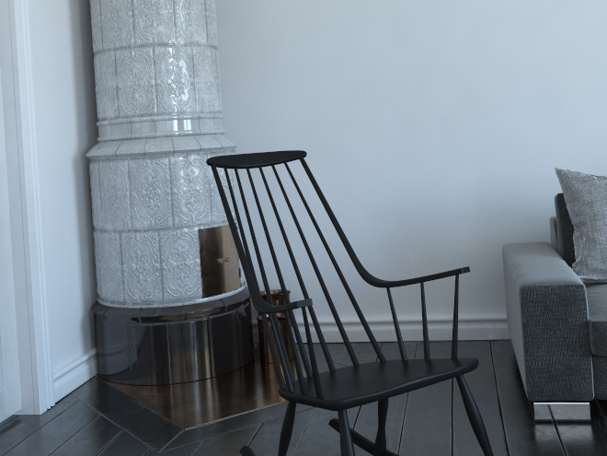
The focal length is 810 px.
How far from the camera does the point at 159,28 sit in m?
3.57

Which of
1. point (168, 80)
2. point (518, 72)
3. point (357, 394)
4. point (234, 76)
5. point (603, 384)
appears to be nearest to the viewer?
point (357, 394)

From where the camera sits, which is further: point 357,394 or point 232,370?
point 232,370

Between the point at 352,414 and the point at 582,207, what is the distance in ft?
4.10

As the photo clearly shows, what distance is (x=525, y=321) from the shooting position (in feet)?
9.49

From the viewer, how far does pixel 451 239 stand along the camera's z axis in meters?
4.05

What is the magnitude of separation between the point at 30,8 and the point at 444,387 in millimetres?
2344

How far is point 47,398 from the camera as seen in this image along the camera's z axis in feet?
11.3

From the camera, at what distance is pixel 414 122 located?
401 centimetres

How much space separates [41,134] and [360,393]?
2.02 meters

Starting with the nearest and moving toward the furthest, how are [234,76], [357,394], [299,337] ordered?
[357,394], [299,337], [234,76]

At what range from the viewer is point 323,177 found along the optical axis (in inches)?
163

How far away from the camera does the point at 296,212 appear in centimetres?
418

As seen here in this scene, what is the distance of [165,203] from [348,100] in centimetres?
110

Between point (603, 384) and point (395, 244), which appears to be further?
point (395, 244)

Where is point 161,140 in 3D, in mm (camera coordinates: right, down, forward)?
(-637, -391, 3601)

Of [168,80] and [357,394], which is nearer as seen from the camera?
[357,394]

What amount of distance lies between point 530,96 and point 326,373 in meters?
2.02

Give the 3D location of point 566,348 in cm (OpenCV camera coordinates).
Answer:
(91, 41, 288)

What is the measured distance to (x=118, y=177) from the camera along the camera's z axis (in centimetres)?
362

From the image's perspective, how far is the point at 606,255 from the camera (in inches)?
128

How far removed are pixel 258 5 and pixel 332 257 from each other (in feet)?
6.21

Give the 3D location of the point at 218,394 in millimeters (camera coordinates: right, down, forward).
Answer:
(-355, 686, 3476)
